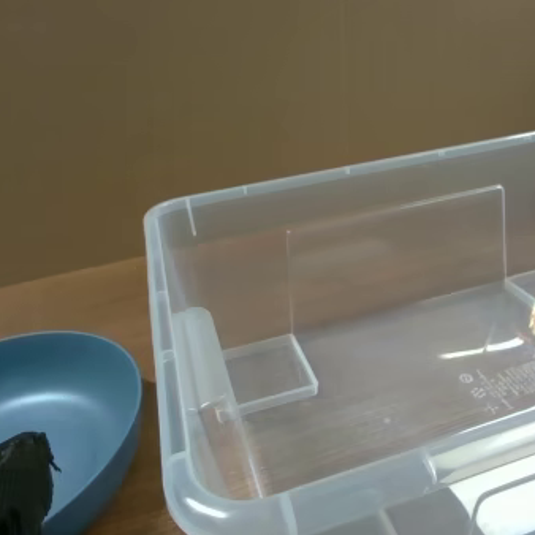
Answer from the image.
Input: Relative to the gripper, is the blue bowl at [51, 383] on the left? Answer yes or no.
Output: yes
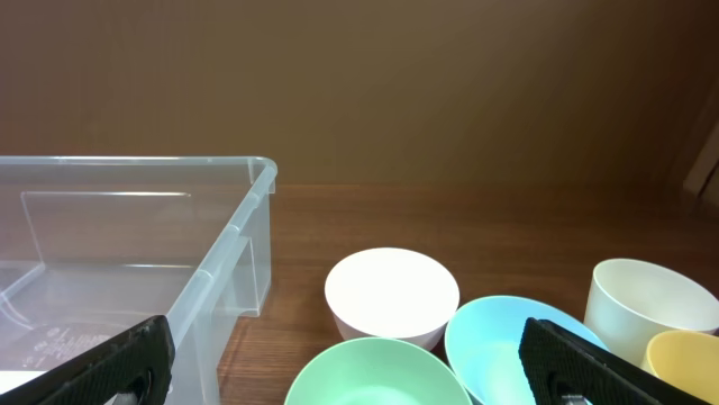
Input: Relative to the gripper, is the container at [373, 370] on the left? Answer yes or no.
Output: no
